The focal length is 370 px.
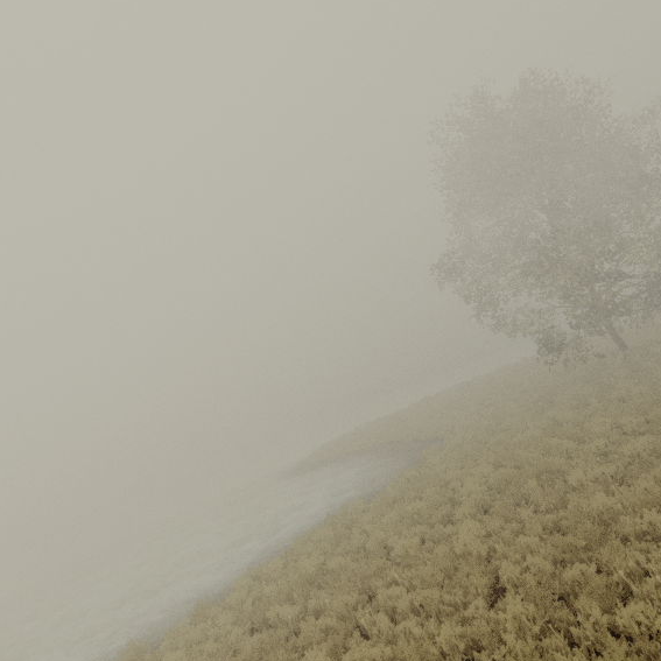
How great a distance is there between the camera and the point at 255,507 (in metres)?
23.1

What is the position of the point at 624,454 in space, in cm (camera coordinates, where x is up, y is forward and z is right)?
(-332, 1052, 787)

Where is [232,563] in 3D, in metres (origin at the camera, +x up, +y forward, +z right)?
(-9.24, 14.92, -3.93)

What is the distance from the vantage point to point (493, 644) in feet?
20.0

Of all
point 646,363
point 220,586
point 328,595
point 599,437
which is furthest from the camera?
point 646,363

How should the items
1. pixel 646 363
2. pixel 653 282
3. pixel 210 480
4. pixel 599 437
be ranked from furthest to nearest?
pixel 210 480
pixel 653 282
pixel 646 363
pixel 599 437

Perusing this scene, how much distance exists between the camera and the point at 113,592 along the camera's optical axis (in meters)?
17.4

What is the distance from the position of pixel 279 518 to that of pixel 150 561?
26.7 feet

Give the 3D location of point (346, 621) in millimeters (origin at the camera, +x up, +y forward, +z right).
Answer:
(-5793, 7620, 299)

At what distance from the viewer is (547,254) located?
20.5 meters

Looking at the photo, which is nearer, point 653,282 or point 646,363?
point 646,363

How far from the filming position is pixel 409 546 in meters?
9.69

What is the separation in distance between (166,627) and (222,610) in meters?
2.95

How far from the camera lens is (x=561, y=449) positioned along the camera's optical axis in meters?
12.3

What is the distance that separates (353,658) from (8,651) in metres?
17.8

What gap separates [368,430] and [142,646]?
2361cm

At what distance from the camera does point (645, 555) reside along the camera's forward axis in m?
6.79

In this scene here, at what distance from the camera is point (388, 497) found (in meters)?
14.0

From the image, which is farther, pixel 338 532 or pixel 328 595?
pixel 338 532

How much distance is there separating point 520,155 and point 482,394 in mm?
17197

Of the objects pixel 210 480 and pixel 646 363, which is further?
pixel 210 480
